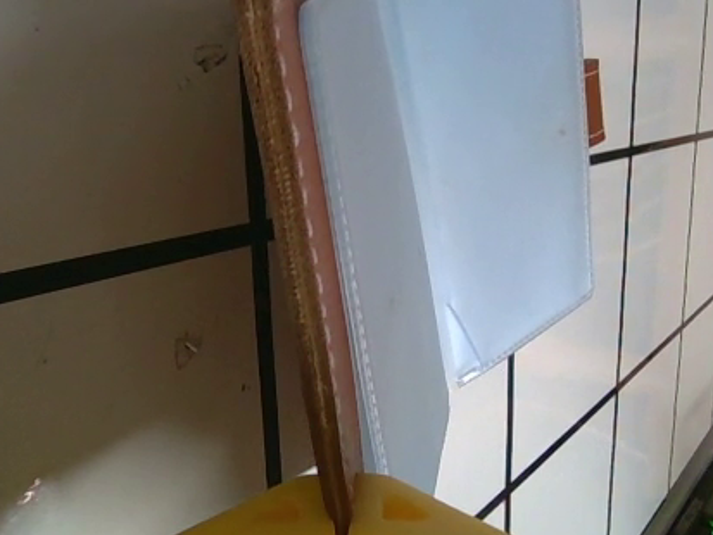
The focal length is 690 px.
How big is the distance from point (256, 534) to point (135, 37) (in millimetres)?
70

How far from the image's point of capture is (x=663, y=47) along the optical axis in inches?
11.41

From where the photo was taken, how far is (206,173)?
0.365 feet

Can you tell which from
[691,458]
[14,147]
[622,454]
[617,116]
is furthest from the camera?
[691,458]

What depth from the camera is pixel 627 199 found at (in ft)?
0.91

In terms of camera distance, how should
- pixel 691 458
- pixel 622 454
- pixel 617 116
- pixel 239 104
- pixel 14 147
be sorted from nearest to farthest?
pixel 14 147, pixel 239 104, pixel 617 116, pixel 622 454, pixel 691 458

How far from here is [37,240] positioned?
0.296ft

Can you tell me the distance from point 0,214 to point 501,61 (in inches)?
4.21

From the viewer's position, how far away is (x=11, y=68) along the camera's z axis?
85mm

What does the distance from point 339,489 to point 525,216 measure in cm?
10.3

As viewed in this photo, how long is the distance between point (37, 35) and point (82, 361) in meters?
0.04

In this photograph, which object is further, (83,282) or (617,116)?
(617,116)

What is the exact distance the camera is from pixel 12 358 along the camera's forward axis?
90 mm

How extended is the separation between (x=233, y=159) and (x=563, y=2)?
9.1 cm

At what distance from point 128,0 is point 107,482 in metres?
0.07

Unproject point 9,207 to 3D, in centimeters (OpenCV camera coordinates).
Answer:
(-4.5, -0.8, 8.7)

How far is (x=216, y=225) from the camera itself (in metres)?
0.11

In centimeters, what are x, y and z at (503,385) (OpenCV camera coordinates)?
(4.4, 3.5, 20.7)

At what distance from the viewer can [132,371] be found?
4.12 inches

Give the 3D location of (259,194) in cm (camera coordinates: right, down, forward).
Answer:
(-1.7, -1.3, 12.1)

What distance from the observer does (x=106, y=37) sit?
0.09 m

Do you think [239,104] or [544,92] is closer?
[239,104]

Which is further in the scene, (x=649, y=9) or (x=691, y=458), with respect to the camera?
(x=691, y=458)
